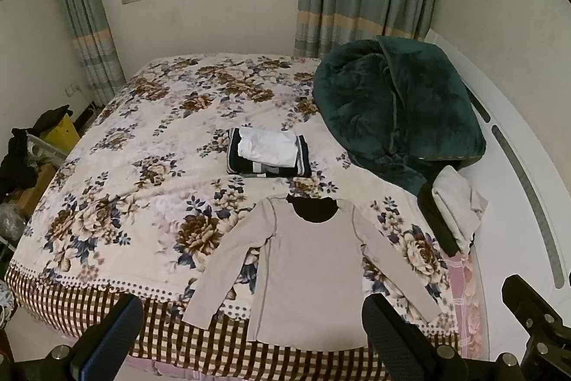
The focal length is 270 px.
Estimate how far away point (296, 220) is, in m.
0.795
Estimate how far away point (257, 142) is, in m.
0.826
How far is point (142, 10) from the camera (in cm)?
135.0
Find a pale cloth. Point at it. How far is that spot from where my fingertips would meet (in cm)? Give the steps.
Where the fingertips would meet: pixel (250, 284), depth: about 13.1 cm
Pale cloth: pixel (262, 146), depth: about 82.4 cm
Ahead = object depth - fingertip depth = 82.4 - 13.1 = 69.3 cm
Right of the fingertips: about 3.9 cm
Down from the fingertips: about -25.1 cm
Straight-line distance = sqrt(ahead^2 + right^2 + down^2) = sqrt(69.3^2 + 3.9^2 + (-25.1)^2) = 73.8 cm
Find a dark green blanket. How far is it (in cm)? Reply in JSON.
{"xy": [392, 99], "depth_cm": 85.6}
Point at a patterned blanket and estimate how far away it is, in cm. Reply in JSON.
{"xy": [135, 213], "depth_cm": 81.0}
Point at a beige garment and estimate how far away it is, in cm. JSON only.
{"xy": [308, 293], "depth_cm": 66.7}
